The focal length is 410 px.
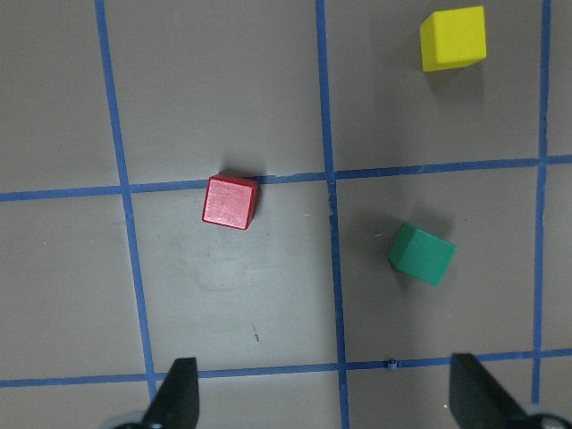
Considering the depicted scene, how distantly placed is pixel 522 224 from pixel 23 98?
591 millimetres

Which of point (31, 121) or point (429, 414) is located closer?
point (31, 121)

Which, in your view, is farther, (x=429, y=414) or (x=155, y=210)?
(x=429, y=414)

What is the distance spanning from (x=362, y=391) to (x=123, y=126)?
432mm

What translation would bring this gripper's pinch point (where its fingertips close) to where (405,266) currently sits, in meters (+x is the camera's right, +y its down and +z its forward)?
(0.112, -0.004, 0.281)

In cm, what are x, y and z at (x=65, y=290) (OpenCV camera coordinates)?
(-27.1, 9.1, 50.5)

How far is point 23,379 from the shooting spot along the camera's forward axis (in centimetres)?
52.6

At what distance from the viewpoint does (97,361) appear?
0.520 metres

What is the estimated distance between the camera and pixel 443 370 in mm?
517

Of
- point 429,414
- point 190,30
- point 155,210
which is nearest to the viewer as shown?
point 190,30

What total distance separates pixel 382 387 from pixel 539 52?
1.414 feet

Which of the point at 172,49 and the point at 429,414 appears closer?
the point at 172,49

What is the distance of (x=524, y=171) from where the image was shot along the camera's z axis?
1.556ft

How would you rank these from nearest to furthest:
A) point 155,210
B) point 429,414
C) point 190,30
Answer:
point 190,30
point 155,210
point 429,414

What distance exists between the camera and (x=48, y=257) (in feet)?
1.634

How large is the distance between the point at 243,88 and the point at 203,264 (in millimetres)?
210

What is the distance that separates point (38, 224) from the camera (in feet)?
1.611

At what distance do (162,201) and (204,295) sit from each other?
0.124 meters

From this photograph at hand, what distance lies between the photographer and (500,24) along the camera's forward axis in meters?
0.448

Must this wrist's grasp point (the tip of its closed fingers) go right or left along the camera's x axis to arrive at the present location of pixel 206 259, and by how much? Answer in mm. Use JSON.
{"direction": "left", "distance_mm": 111}

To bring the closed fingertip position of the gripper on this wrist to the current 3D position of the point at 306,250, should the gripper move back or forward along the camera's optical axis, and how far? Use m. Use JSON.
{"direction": "forward", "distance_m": 0.333}

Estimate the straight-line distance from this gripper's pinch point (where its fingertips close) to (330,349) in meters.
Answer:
0.372

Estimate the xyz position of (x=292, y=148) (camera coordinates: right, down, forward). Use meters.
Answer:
(0.005, -0.077, 0.473)

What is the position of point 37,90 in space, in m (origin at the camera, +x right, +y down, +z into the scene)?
(-0.282, -0.141, 0.465)

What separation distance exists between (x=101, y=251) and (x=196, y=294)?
0.406 feet

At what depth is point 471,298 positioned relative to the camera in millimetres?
501

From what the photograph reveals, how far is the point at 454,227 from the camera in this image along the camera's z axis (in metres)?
0.486
